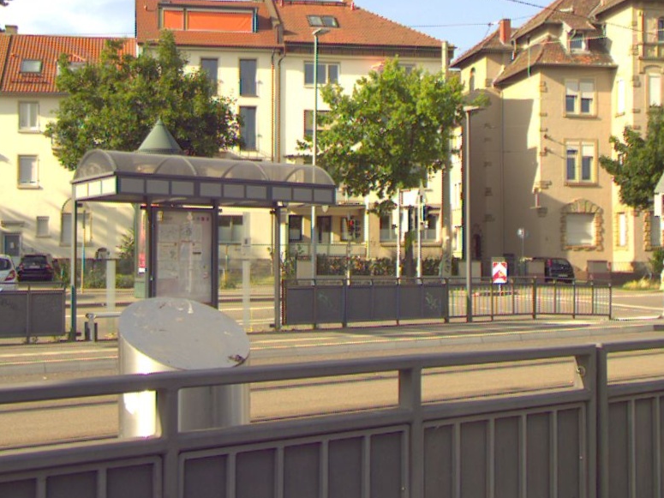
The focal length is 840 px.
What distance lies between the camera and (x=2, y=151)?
146ft

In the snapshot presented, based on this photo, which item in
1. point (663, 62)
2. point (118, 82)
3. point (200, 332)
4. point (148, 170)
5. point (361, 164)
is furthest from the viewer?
point (663, 62)

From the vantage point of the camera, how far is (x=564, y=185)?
5259 cm

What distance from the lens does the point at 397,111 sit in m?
35.9

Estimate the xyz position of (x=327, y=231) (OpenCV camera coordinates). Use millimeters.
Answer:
(-378, -951, 48961)

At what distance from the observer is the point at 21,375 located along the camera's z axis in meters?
9.90

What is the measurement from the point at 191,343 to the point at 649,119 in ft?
119

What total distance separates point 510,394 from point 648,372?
111 inches

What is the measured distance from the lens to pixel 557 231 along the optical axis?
52443 millimetres

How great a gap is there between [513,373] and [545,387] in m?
1.12

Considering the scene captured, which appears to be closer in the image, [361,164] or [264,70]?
[361,164]

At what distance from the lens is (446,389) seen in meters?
9.52

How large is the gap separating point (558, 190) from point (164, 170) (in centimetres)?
4277

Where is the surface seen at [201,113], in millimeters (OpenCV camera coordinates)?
(-5749, -5725, 36564)

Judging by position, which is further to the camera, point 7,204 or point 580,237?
point 580,237

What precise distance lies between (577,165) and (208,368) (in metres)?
50.4

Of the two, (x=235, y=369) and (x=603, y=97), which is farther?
(x=603, y=97)

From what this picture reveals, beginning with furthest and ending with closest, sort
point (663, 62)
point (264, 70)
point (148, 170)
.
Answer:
point (663, 62), point (264, 70), point (148, 170)

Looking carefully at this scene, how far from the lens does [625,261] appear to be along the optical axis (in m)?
51.4

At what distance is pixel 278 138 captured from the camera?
4824cm

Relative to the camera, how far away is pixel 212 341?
486 inches

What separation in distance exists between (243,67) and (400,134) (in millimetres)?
12119

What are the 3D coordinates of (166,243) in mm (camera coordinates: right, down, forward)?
(-2947, -97, 14730)
